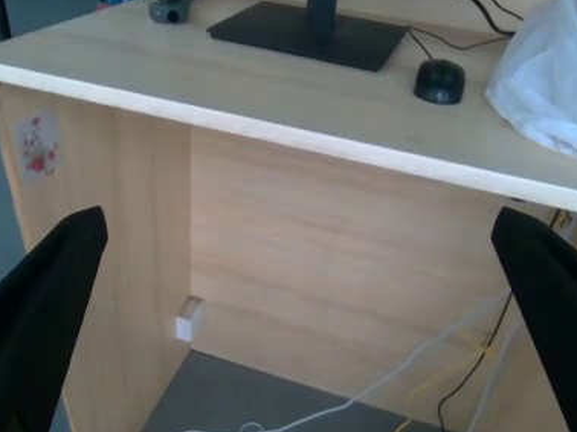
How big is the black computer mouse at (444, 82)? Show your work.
Physical span: about 4.9 cm
Endpoints: (417, 75), (463, 87)
Apparent span = sqrt((463 - 417)^2 + (87 - 75)^2) = 48 px
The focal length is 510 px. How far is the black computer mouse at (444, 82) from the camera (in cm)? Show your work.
Distance = focal length * physical span / apparent span = 510 * 4.9 / 48 = 52.1 cm
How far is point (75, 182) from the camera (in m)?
0.722
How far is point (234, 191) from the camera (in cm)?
108.7
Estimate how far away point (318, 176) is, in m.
1.015
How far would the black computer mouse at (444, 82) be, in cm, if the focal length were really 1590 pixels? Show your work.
Distance = focal length * physical span / apparent span = 1590 * 4.9 / 48 = 162.3 cm
